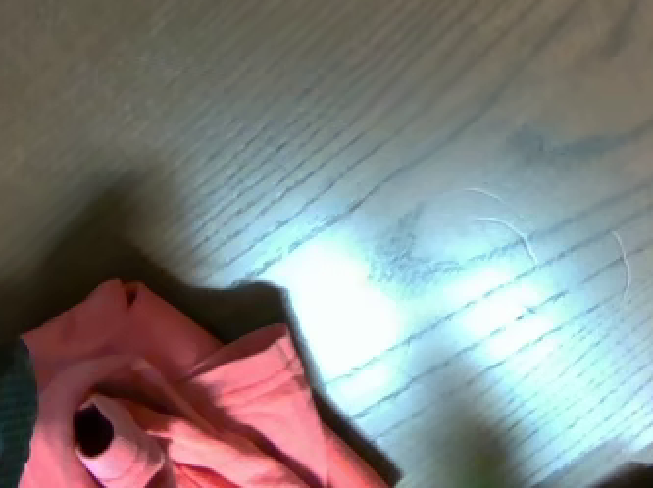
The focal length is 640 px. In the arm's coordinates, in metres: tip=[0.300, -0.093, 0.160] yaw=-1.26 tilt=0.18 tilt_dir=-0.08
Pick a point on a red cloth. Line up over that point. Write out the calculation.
Red cloth: pixel (220, 443)
Going straight down, the gripper lands at: (316, 132)
Gap right in the picture: about -0.040 m
Gap up in the picture: about -0.123 m
Picture right, in the arm's axes = (cos(yaw), sin(yaw)) = (cos(-1.26), sin(-1.26)) = (0.306, -0.952)
Picture up, in the arm's axes = (-sin(yaw), cos(yaw)) = (0.952, 0.306)
Move = gap right * picture right + gap up * picture up = -0.040 * (0.306, -0.952) + (-0.123) * (0.952, 0.306) = (-0.129, 0.000) m
Goal = tip + move = (0.300, -0.093) + (-0.129, 0.000) = (0.171, -0.093) m
Length of the move = sqrt((-0.129)^2 + 0.000^2) = 0.129 m
Lined up before moving (within 0.02 m)? 0.129 >= 0.02, so no
